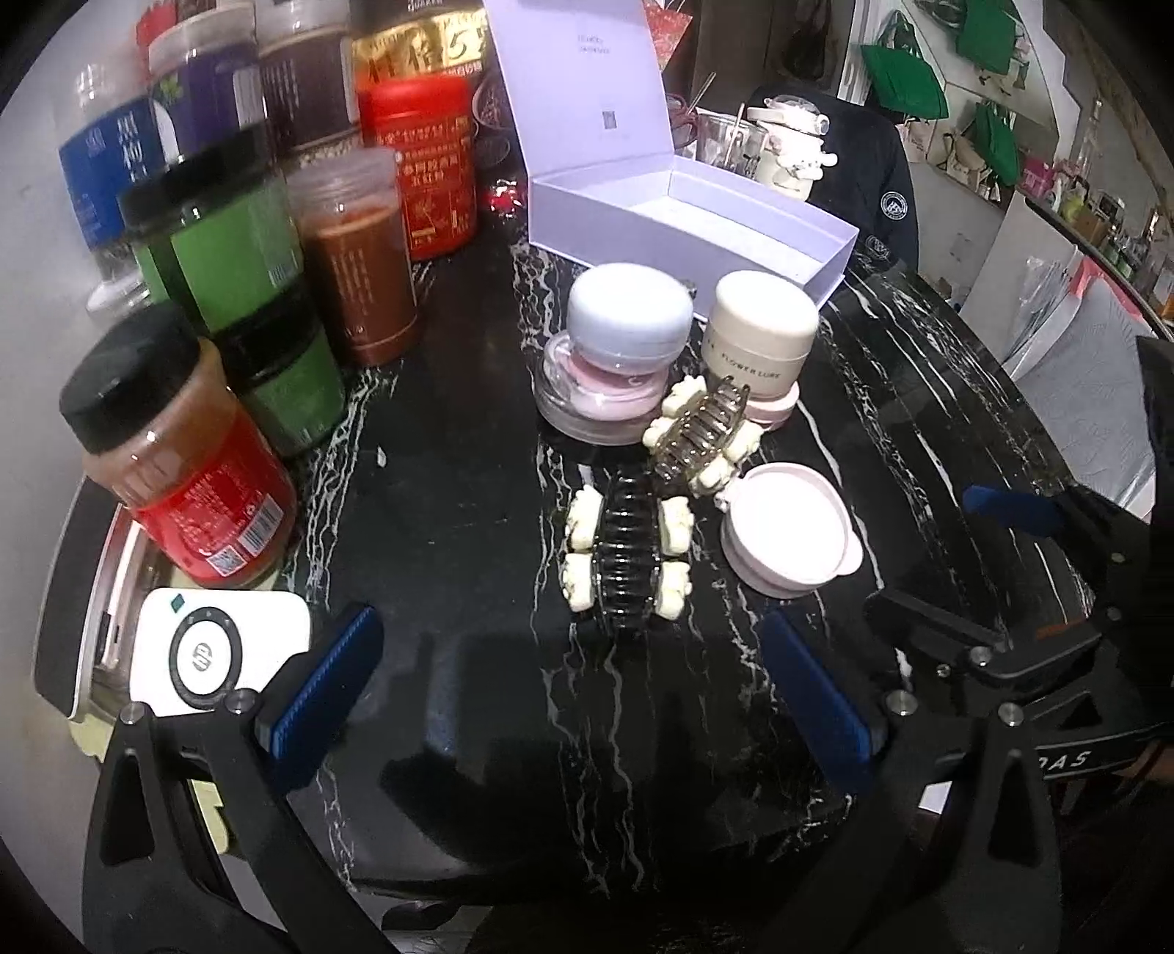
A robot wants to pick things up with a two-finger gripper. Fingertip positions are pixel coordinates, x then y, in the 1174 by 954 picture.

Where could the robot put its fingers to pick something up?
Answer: [[531, 575], [701, 572]]

